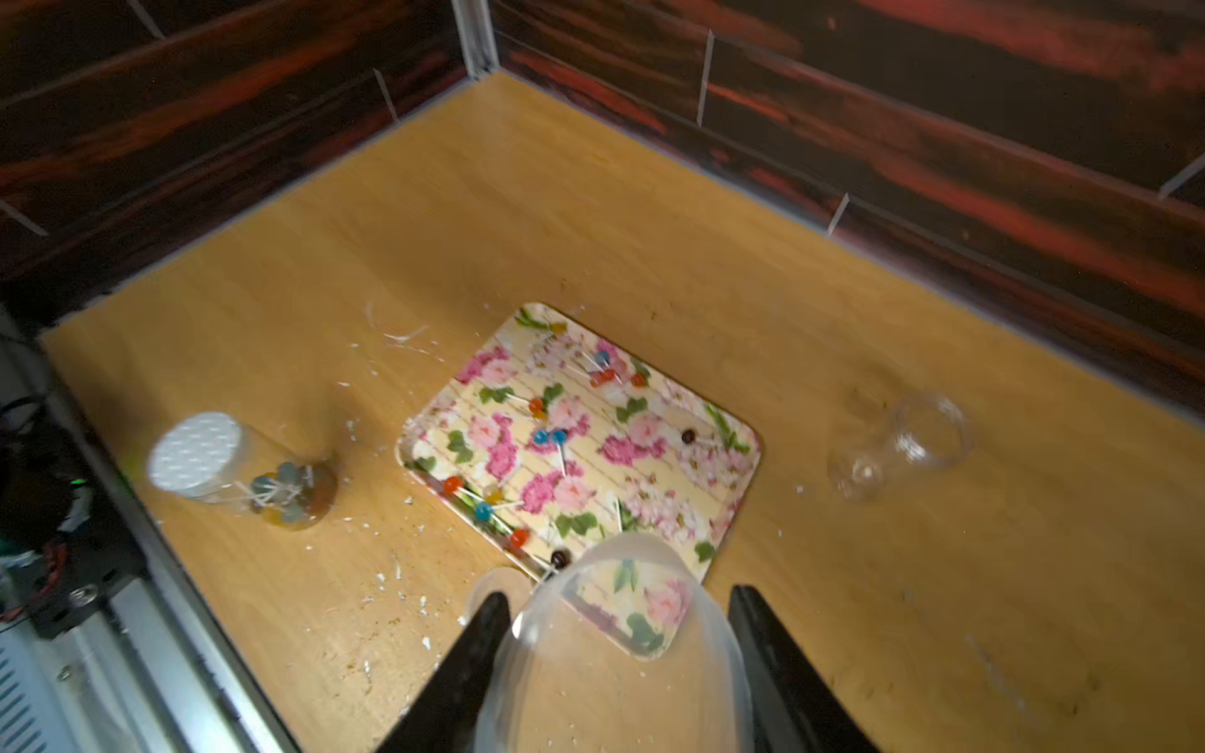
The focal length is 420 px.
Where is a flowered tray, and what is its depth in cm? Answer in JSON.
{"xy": [654, 469], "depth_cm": 39.9}
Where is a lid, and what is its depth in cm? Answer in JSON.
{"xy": [194, 450], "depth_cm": 28.4}
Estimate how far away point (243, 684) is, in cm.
31.9
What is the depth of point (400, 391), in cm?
44.0
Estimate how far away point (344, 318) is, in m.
0.484
